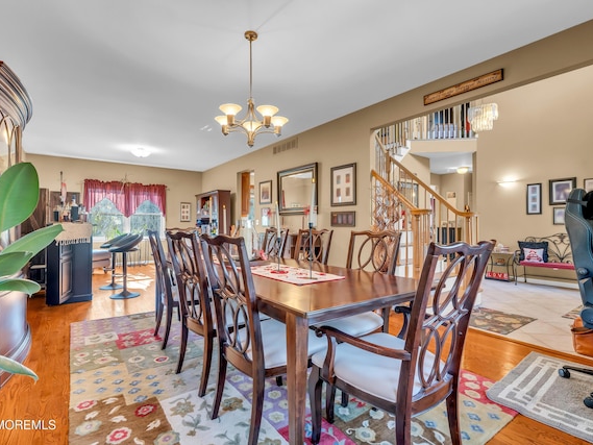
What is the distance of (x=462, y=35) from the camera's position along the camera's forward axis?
2.72 m

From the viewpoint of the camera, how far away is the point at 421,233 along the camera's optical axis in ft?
13.2

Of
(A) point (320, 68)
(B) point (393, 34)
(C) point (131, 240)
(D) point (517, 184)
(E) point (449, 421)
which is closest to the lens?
(E) point (449, 421)

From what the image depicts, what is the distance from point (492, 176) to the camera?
669 centimetres

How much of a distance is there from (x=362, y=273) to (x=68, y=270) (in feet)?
13.4

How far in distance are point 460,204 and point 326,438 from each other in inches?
373

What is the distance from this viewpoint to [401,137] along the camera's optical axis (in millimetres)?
5751

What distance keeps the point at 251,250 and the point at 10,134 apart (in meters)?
2.17

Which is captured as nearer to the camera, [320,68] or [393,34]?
[393,34]

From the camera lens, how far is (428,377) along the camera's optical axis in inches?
51.2

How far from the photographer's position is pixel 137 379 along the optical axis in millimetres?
2168

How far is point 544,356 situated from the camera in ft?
8.63

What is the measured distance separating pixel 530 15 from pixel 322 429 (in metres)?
3.21

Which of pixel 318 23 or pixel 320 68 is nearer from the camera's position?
pixel 318 23

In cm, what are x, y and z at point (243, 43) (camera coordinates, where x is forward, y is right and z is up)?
(276, -47, 156)

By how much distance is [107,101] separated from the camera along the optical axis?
13.1 feet

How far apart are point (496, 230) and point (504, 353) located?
15.2 feet

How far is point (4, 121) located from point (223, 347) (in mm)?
2395

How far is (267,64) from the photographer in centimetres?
314

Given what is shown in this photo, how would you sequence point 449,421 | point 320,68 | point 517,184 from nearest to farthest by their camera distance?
point 449,421
point 320,68
point 517,184

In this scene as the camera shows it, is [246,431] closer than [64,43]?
Yes

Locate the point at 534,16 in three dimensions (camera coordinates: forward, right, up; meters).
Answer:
(2.48, 1.80, 1.57)

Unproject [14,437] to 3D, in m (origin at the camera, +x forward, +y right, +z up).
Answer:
(1.58, -1.44, -1.10)
